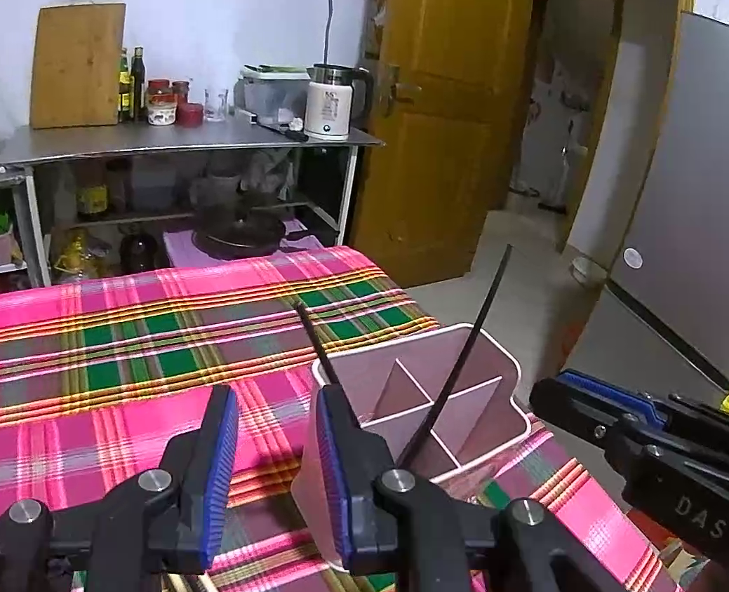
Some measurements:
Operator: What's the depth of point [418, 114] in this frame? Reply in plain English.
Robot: From where the picture was taken, point [418, 114] is about 1.54 m away.
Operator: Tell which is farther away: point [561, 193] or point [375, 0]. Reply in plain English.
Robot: When point [561, 193] and point [375, 0] are compared by camera distance, the farther is point [561, 193].
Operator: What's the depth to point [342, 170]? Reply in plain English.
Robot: Looking through the camera, point [342, 170] is about 1.51 m away.
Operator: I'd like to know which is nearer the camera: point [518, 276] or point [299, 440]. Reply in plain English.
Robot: Between point [518, 276] and point [299, 440], the one that comes first in depth is point [299, 440].
